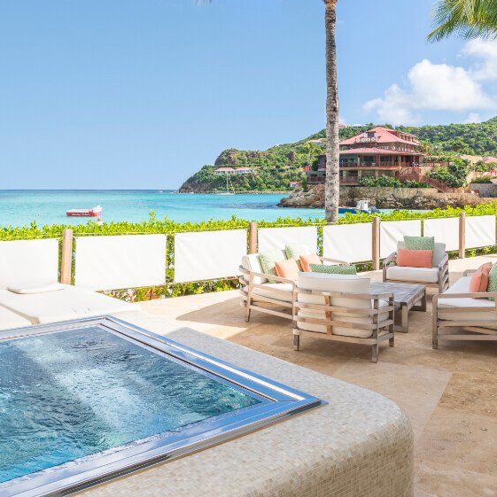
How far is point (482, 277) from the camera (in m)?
5.691
